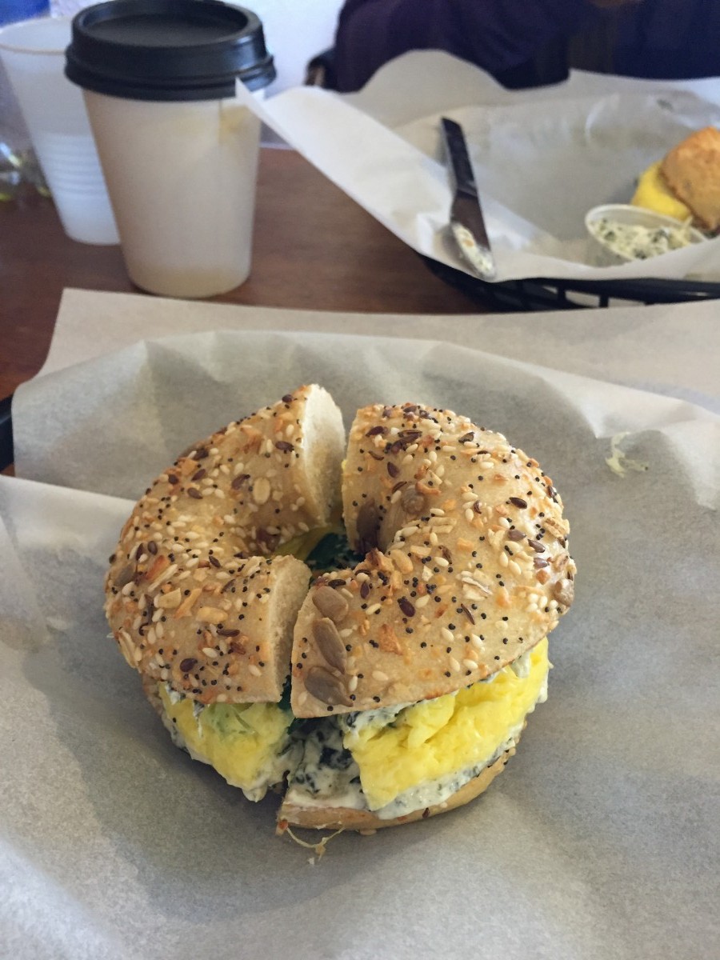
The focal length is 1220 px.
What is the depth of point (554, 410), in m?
0.36
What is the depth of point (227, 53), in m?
0.39
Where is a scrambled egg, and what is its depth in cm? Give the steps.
Location: (443, 733)
Edge pixels: (361, 774), (546, 681)
Span in the image = √((546 − 361)² + (774 − 681)²) = 207 px
True span ≈ 5.1 cm
Distance = focal length × true span ÷ span in the image = 1220 × 5.1 ÷ 207 = 30.1 cm
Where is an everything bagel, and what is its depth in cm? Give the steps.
Location: (355, 632)
Edge pixels: (106, 605), (566, 609)
Span in the image = √((566 − 106)² + (609 − 605)²) = 460 px
True span ≈ 11.5 cm
Distance = focal length × true span ÷ span in the image = 1220 × 11.5 ÷ 460 = 30.5 cm
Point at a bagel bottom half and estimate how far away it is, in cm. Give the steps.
Location: (362, 750)
Edge pixels: (181, 747), (518, 738)
Span in the image = √((518 − 181)² + (747 − 738)²) = 337 px
True span ≈ 8.4 cm
Distance = focal length × true span ÷ span in the image = 1220 × 8.4 ÷ 337 = 30.4 cm
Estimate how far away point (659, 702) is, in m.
0.33
